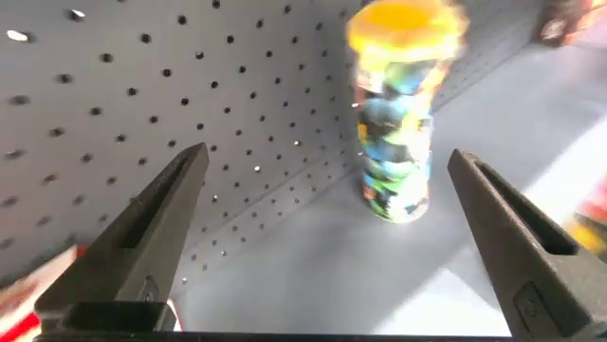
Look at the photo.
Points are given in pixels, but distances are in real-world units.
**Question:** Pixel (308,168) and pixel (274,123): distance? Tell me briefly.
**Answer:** The Euclidean distance from pixel (308,168) to pixel (274,123) measures 3.1 inches.

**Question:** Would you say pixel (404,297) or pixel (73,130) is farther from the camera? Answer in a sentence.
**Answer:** Between pixel (404,297) and pixel (73,130), the greater distance from the camera belongs to pixel (404,297).

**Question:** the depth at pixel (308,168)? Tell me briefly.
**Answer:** In camera coordinates, pixel (308,168) has a depth of 13.6 inches.

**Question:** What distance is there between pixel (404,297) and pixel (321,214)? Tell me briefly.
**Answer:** Between pixel (404,297) and pixel (321,214), the distance is 4.9 inches.

